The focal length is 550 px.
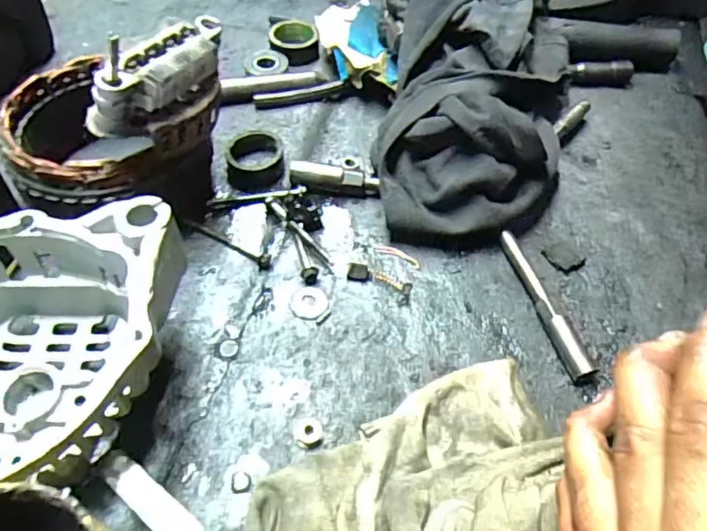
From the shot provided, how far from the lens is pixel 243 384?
0.940 ft

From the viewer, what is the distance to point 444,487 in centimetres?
25.3

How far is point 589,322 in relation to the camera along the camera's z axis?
32.7 centimetres

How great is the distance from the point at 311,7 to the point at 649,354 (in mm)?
460

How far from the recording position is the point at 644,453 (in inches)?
6.78

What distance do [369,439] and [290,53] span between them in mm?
321

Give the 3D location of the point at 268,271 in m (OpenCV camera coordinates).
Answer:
(-0.052, 0.004, 0.334)

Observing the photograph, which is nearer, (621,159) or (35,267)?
(35,267)

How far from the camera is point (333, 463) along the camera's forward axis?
0.261 metres

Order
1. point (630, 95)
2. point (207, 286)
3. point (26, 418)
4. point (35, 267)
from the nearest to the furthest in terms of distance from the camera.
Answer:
point (26, 418), point (35, 267), point (207, 286), point (630, 95)

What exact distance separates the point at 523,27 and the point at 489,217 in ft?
0.497

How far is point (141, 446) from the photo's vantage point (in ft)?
0.861

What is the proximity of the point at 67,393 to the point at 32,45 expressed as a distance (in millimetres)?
315

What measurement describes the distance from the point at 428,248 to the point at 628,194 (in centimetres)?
15.1

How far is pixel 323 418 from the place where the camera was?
27.8cm

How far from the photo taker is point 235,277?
0.327 metres

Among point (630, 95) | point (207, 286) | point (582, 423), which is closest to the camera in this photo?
point (582, 423)

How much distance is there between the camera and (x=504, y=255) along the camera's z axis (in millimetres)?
349

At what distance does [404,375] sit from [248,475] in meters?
0.094

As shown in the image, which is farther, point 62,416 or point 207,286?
point 207,286

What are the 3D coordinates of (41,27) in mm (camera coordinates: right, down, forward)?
(-244, -186, 431)

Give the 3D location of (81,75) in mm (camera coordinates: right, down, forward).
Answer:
(-175, -122, 356)

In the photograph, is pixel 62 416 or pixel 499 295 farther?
pixel 499 295
